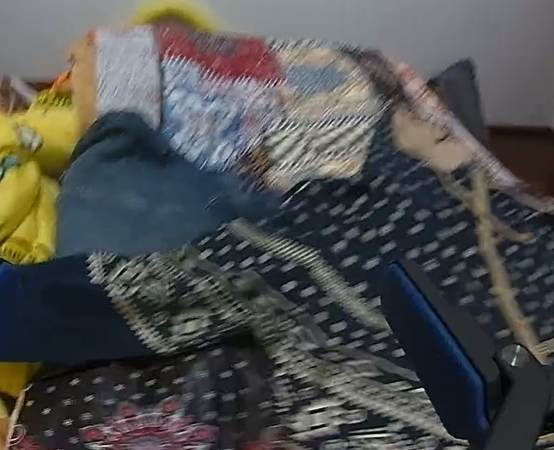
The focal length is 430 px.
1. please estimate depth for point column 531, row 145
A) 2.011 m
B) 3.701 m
A)
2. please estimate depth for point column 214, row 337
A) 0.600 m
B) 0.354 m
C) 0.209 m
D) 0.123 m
B)
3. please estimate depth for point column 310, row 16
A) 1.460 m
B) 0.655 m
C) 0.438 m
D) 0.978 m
A)
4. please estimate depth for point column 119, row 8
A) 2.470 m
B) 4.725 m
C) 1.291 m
C)
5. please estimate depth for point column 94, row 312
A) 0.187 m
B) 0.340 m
B)
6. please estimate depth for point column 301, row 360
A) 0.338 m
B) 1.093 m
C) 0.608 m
A)
